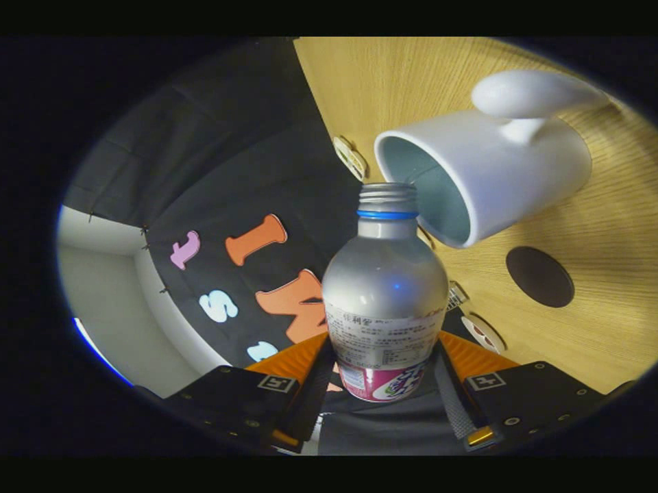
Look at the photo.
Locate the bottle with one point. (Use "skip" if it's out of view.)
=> column 385, row 287
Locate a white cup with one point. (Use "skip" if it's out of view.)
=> column 486, row 171
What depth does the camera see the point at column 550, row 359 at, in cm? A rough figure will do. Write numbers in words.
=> nineteen centimetres
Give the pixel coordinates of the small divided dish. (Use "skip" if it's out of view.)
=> skip
